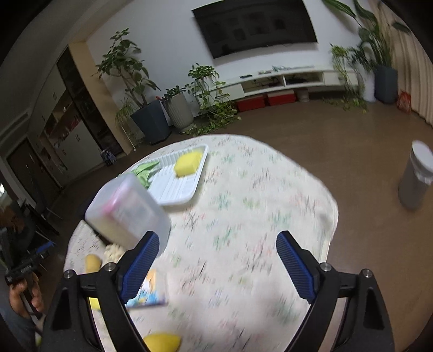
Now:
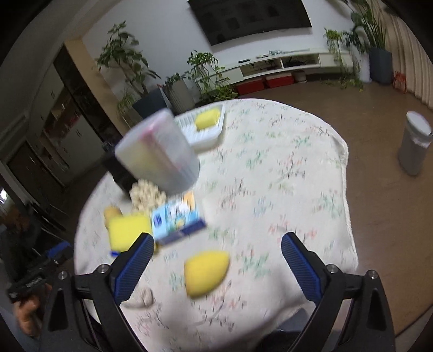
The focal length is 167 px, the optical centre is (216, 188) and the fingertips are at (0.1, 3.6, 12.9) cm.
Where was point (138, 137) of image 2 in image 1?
[101, 212]
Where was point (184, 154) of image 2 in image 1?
[150, 223]
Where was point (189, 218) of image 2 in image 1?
[149, 299]
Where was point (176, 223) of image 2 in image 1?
[138, 300]
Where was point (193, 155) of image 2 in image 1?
[163, 216]
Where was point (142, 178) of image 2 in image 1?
[114, 242]
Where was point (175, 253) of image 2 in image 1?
[140, 317]
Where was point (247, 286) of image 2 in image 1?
out of view
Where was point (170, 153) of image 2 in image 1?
[133, 229]
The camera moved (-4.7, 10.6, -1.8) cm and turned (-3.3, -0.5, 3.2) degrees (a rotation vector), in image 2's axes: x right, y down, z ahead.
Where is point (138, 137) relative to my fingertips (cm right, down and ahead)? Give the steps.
In image 1: (101, 212)
Lens distortion: too large to triangulate
Estimated depth ≈ 21.2 cm
Right of the camera ≈ -11.3 cm
Down from the camera ≈ -7.2 cm
Offset = (right, down, depth) - fingertips = (-11.3, -7.2, 21.2) - (0.1, 3.6, 12.9) = (-11.4, -10.8, 8.3) cm
Would the fingertips close on that exact spot? no
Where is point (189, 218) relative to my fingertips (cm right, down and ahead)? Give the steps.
In image 1: (149, 299)
Lens distortion: too large to triangulate
Estimated depth ≈ 20.2 cm
Right of the camera = (x - centre x) × depth / focal length = (189 - 216) × 20.2 / 167 = -3.3 cm
Down from the camera = (y - centre y) × depth / focal length = (218 - 188) × 20.2 / 167 = 3.6 cm
Offset = (right, down, depth) - fingertips = (-3.3, 3.6, 20.2) - (0.1, 3.6, 12.9) = (-3.4, 0.0, 7.3) cm
Would the fingertips close on that exact spot? no
